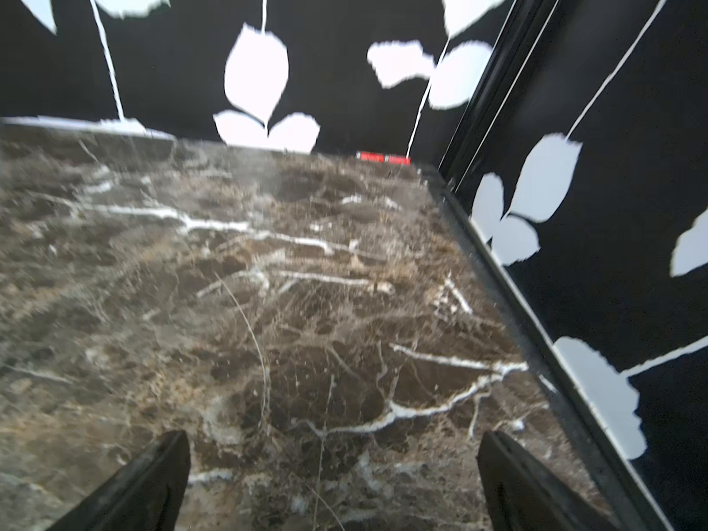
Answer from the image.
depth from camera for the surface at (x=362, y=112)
Relative to the camera, the surface at (x=362, y=112) sits at a depth of 40 centimeters.
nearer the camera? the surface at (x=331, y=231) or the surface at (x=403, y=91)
When the surface at (x=331, y=231) and the surface at (x=403, y=91) are compared by distance to the camera, the closer is the surface at (x=331, y=231).
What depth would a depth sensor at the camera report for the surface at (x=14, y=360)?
Looking through the camera, the surface at (x=14, y=360) is about 16 centimeters away.
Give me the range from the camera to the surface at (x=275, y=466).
From the look of it, the surface at (x=275, y=466) is 16 centimeters from the camera.
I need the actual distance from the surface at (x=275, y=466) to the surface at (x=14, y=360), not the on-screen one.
A string stretched from the surface at (x=275, y=466) to the surface at (x=14, y=360) would measure 17 centimeters.
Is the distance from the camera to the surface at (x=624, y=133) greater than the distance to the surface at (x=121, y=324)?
yes
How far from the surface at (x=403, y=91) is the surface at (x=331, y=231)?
The distance of the surface at (x=331, y=231) from the surface at (x=403, y=91) is about 22 centimeters.
